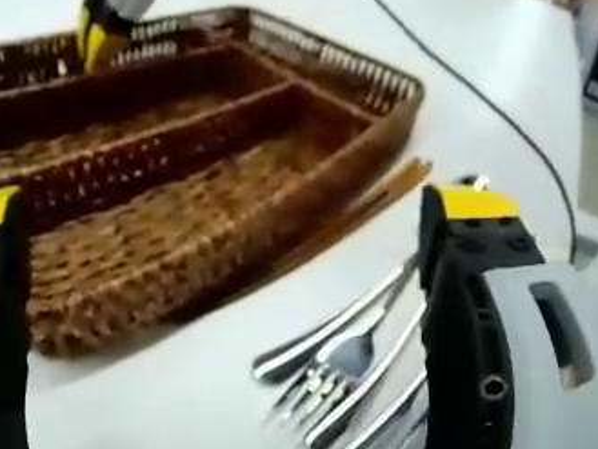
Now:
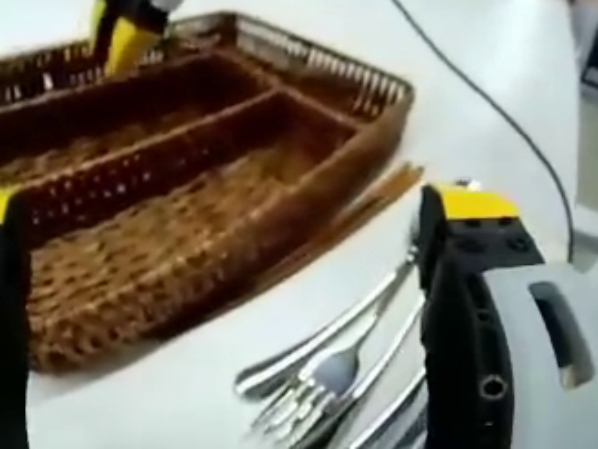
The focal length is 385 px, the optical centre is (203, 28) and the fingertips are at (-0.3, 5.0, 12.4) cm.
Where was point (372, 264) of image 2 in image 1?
[381, 257]
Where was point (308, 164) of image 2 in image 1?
[321, 155]
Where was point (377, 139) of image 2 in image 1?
[388, 133]
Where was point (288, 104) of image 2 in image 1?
[301, 96]
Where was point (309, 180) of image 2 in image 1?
[328, 167]
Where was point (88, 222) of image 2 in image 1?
[104, 205]
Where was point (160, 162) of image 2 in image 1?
[178, 147]
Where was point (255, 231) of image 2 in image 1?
[274, 215]
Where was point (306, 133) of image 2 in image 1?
[318, 126]
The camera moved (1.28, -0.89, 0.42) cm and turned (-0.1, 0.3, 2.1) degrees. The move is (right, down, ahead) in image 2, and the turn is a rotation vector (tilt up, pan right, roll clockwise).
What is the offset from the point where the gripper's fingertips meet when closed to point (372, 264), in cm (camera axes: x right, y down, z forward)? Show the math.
Same point in image 1: (381, 257)
Lens distortion: too large to triangulate
Depth by eye ~ 18.4 cm
Right of the camera ~ 10.2 cm
Down from the camera ~ 14.3 cm
Offset = (right, down, depth) - fingertips = (10.2, 14.3, 18.4) - (-0.3, 5.0, 12.4) = (10.5, 9.3, 6.0) cm
Would the fingertips close on that exact spot? no
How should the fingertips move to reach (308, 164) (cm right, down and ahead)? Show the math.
Same point in image 1: (321, 155)
Lens distortion: too large to triangulate
Depth by eye ~ 26.7 cm
Right of the camera ~ 7.8 cm
Down from the camera ~ 10.2 cm
Offset = (right, down, depth) - fingertips = (7.8, 10.2, 26.7) - (-0.3, 5.0, 12.4) = (8.1, 5.2, 14.3) cm
Would the fingertips close on that exact spot? no
